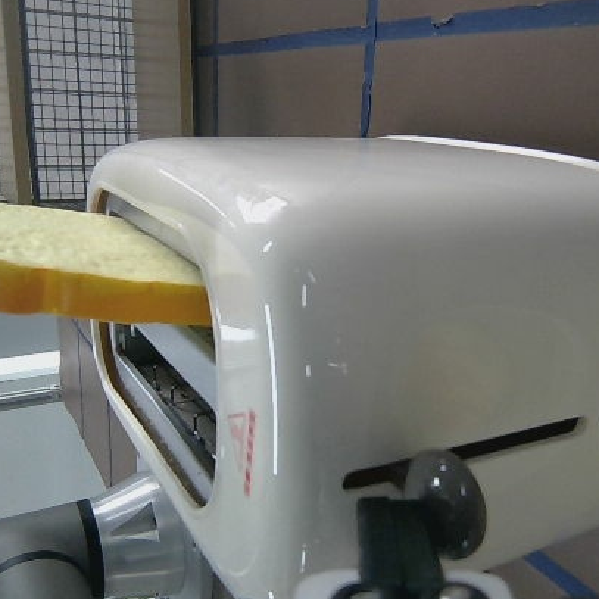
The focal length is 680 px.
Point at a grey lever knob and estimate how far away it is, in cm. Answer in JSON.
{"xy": [443, 493], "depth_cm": 15.2}
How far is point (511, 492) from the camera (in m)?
0.185
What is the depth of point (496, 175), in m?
0.206
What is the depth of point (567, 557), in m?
0.300
